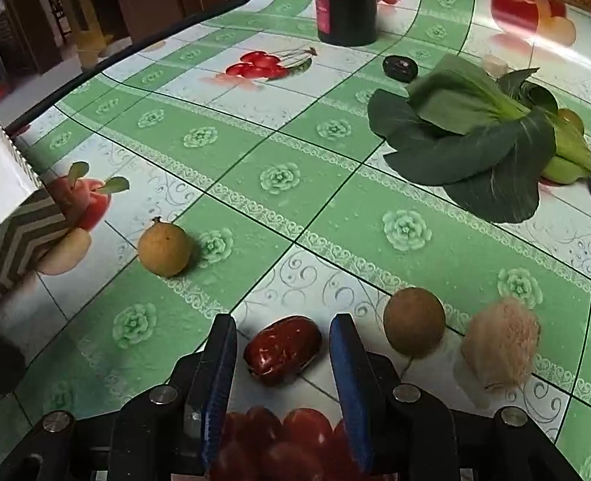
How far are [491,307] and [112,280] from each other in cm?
16.2

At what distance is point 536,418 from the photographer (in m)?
0.100

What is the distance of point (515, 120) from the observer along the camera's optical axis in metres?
0.155

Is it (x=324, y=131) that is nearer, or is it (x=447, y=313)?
(x=447, y=313)

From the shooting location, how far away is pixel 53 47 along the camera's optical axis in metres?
2.655

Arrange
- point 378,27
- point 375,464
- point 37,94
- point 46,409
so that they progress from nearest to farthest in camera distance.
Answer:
point 375,464 → point 46,409 → point 378,27 → point 37,94

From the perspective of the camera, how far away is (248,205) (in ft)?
0.578

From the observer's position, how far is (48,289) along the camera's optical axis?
15.3 centimetres

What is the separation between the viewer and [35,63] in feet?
8.360

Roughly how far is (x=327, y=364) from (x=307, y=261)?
0.151 feet

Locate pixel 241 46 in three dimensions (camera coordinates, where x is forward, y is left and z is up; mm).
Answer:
(314, 51, 189)

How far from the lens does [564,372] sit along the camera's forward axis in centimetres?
10.8

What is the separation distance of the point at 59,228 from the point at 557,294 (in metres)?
0.253

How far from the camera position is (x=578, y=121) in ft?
0.582

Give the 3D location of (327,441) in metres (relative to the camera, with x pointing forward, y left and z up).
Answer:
(0.107, -0.011, -0.067)

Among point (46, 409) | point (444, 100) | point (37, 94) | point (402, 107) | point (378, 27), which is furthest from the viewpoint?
point (37, 94)

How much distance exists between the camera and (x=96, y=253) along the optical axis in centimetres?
16.6

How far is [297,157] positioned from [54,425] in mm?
170

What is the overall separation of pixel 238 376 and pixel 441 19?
371mm

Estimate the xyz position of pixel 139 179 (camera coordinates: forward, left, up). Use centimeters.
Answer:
(19.8, 9.2, 3.6)

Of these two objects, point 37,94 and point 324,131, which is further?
point 37,94

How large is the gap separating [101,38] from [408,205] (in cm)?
211.8

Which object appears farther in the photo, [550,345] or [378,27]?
[378,27]
